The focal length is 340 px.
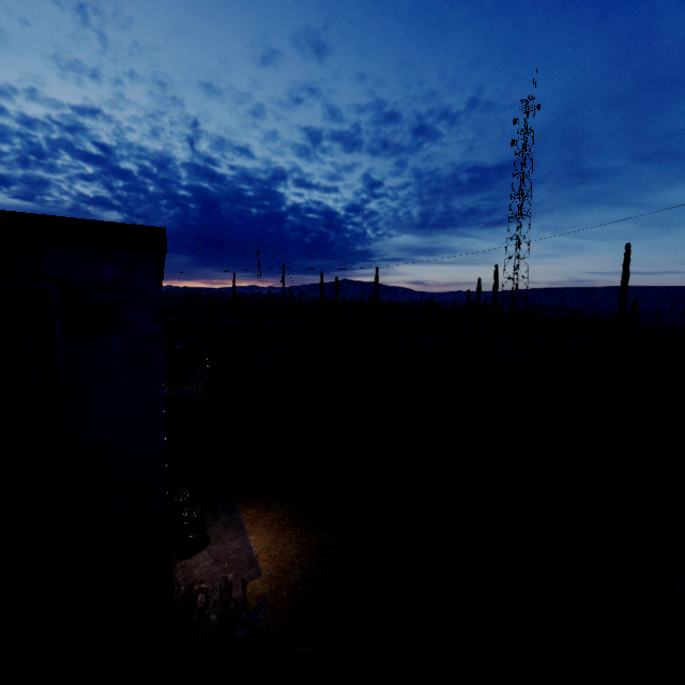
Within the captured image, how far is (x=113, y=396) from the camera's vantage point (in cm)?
359

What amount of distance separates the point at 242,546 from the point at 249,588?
979 mm

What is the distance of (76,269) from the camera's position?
10.9 ft

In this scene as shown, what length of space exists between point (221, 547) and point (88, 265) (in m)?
5.14

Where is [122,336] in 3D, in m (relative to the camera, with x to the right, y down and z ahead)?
(-2.29, -0.06, 3.57)

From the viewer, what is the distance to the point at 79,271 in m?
3.35

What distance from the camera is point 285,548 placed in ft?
19.9

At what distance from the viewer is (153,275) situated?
364cm

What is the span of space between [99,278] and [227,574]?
4.82 m

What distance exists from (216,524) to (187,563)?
101cm

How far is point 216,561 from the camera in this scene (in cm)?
573

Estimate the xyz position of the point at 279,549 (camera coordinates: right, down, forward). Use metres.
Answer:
(-1.11, 3.66, 6.05)

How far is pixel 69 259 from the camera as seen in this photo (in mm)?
3301

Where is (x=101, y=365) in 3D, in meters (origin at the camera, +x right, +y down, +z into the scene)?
(-2.47, 0.24, 3.51)

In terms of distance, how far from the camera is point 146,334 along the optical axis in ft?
12.0

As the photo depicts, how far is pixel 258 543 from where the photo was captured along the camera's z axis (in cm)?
620
